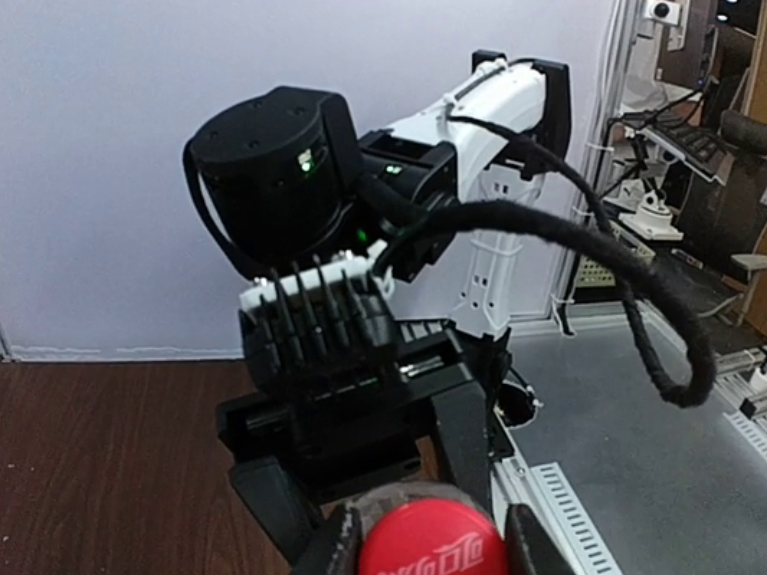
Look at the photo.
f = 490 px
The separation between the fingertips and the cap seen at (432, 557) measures 1.5cm.
